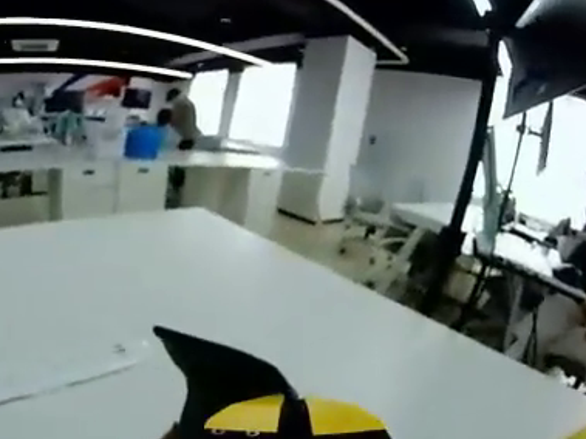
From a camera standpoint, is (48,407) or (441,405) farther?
(441,405)

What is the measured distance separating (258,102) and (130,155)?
135.87 inches

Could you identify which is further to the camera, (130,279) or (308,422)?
(130,279)

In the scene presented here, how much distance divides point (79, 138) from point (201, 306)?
482.9 centimetres

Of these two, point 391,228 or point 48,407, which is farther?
point 391,228

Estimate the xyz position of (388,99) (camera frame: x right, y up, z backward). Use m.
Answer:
(1.373, 1.764, -4.411)

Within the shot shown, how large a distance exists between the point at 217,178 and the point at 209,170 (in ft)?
0.46

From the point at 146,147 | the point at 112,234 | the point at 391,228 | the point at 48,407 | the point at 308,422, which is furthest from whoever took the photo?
the point at 391,228

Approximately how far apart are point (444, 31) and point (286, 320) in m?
4.06

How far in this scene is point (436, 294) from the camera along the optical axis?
73.7 cm

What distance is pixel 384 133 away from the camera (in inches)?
176.20

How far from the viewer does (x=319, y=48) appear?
13.036ft

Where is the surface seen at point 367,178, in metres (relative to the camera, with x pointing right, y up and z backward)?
(0.808, 0.458, -3.523)

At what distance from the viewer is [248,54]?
4993mm

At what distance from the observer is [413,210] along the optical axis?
2052 millimetres

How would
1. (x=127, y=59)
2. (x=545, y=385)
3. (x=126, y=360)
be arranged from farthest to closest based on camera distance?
1. (x=127, y=59)
2. (x=545, y=385)
3. (x=126, y=360)

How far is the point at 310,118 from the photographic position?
4.14 metres

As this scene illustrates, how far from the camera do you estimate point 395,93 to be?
14.277ft

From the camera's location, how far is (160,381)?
309mm

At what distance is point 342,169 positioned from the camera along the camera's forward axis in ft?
13.88

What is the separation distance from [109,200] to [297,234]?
2319 mm

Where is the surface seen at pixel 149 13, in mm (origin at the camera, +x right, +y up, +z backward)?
(-1992, 2997, -3659)

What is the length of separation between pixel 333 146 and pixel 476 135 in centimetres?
345.1
